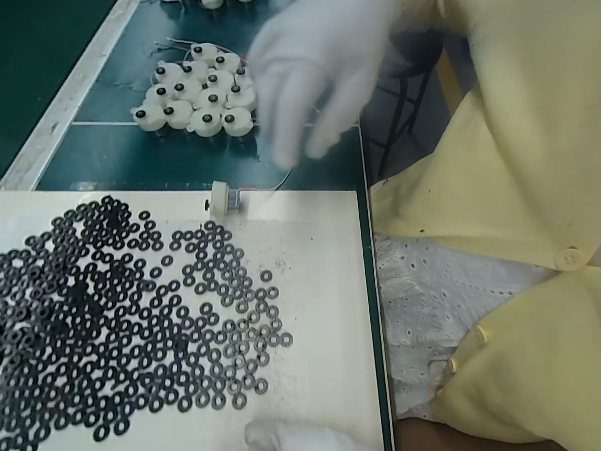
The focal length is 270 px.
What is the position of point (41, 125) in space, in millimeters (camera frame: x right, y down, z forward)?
(-309, -119, 319)

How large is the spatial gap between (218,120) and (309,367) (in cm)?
25.9

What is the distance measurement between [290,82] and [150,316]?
213 millimetres

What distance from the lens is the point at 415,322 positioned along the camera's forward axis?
0.937ft

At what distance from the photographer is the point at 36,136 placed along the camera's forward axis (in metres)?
0.313

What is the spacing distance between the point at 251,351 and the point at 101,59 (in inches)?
17.48

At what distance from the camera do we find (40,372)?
0.671 ft

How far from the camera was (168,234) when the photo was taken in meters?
0.257

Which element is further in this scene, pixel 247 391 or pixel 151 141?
pixel 151 141

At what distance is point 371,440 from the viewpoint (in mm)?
180

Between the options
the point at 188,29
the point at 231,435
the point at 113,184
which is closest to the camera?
the point at 231,435

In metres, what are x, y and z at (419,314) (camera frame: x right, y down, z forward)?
(0.123, 0.092, 0.277)

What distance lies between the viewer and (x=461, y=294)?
0.713ft

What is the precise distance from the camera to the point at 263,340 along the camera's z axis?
0.701ft

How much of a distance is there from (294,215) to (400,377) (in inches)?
8.93

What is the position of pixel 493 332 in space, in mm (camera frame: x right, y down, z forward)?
(141, 78, 195)

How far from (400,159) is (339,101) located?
3.957ft

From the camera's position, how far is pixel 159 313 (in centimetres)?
22.4

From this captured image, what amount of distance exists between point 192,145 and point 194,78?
79mm

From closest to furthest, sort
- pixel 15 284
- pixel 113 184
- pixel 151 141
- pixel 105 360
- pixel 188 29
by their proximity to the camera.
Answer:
1. pixel 105 360
2. pixel 15 284
3. pixel 113 184
4. pixel 151 141
5. pixel 188 29

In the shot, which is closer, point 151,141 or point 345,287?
point 345,287

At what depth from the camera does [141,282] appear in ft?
0.776

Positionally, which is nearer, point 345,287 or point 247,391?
point 247,391
